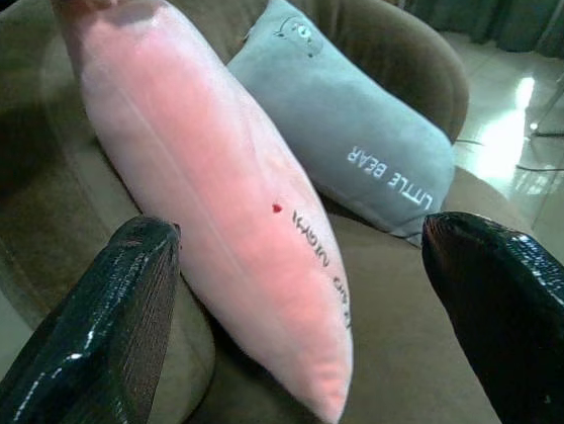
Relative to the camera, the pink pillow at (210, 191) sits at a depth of 338 millimeters.
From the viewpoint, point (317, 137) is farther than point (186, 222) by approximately 227 millimeters.
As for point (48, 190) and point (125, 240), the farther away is point (48, 190).
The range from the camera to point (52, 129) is 358 millimeters.
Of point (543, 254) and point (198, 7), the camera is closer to point (543, 254).
